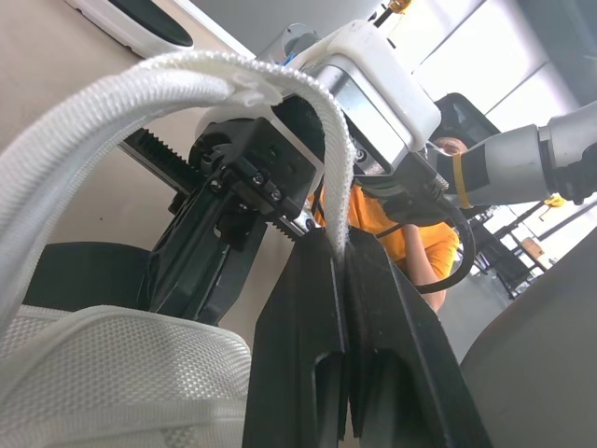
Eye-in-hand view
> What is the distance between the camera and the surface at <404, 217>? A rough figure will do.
approx. 35 centimeters
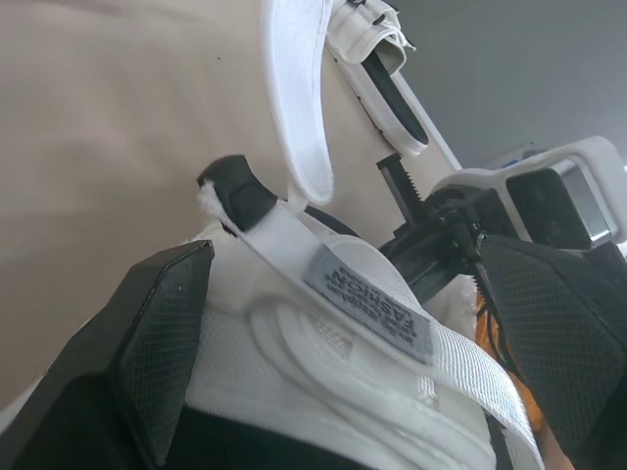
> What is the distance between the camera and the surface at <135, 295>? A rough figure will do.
approx. 7 centimeters
